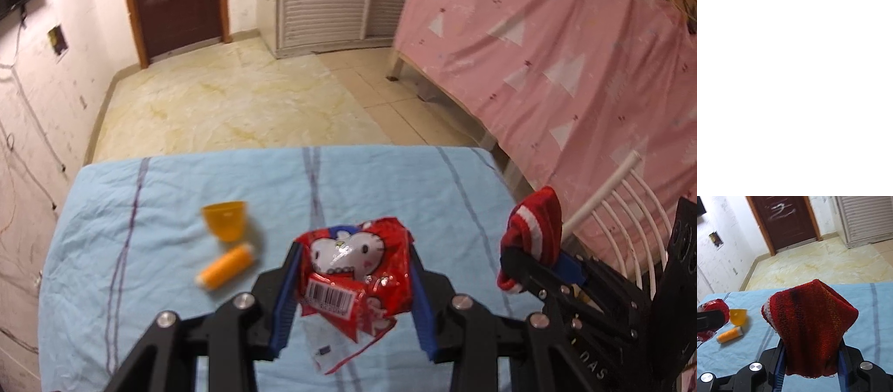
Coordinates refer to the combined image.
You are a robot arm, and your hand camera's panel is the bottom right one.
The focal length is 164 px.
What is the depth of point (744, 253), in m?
2.340
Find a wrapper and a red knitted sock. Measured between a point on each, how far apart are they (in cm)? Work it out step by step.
Wrapper: pixel (716, 307), depth ≈ 14.8 cm
Red knitted sock: pixel (812, 324), depth ≈ 9.9 cm
Difference across the image ≈ 9.8 cm
Depth difference = 14.8 - 9.9 = 4.9 cm
Distance = sqrt(difference across the image^2 + depth difference^2) = sqrt(9.8^2 + 4.9^2) = 11.0 cm
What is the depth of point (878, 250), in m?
1.863
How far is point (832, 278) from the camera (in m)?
1.683
